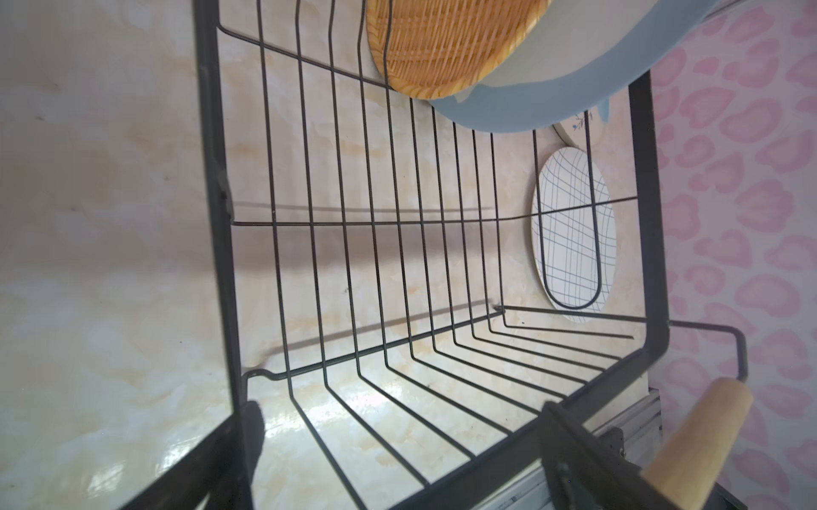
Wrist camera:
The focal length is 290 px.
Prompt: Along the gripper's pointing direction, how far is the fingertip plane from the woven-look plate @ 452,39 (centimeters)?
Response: 22.2

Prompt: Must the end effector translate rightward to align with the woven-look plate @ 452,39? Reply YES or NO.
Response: YES

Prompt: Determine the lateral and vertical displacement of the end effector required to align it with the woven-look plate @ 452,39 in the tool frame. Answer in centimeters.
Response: 4.9 right, 13.1 up

